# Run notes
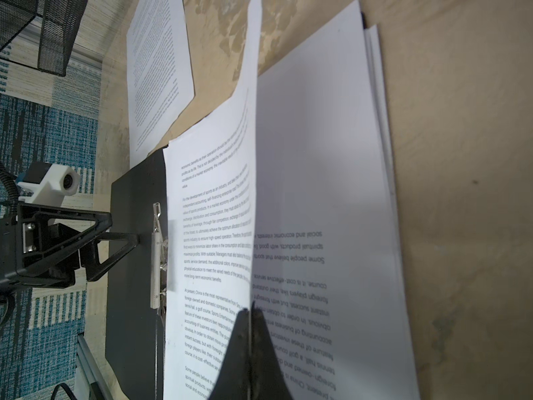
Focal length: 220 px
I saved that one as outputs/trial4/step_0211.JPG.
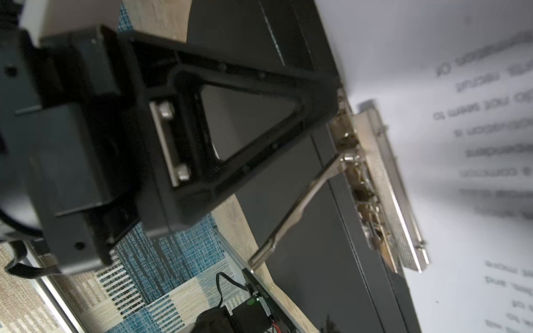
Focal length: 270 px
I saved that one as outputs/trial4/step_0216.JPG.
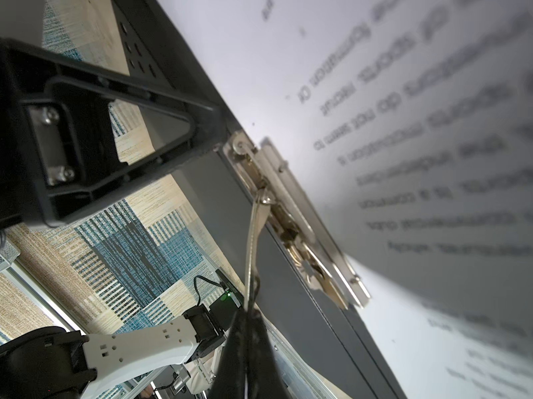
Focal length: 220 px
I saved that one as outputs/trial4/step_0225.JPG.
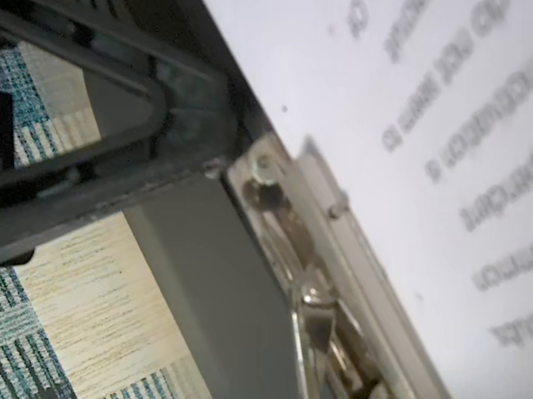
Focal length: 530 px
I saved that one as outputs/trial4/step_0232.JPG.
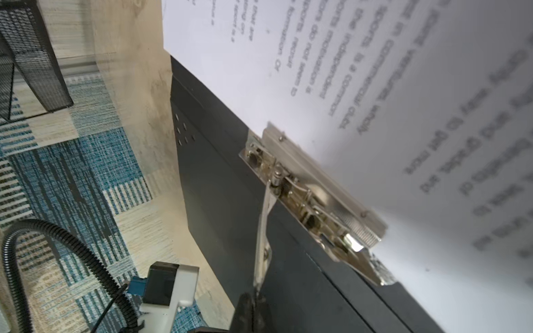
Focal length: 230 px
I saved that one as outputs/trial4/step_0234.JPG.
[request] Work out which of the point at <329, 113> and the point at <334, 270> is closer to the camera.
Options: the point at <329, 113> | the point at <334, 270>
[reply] the point at <329, 113>
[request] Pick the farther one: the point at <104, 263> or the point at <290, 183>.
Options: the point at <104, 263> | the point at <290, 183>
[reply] the point at <104, 263>
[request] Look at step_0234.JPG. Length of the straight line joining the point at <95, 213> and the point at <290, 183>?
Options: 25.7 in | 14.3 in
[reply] 25.7 in
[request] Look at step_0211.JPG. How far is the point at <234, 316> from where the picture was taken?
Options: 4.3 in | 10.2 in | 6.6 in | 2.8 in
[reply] 6.6 in
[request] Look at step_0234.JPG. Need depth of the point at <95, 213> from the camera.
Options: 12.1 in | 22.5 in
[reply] 22.5 in
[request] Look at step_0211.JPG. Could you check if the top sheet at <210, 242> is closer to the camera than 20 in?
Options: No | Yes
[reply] Yes
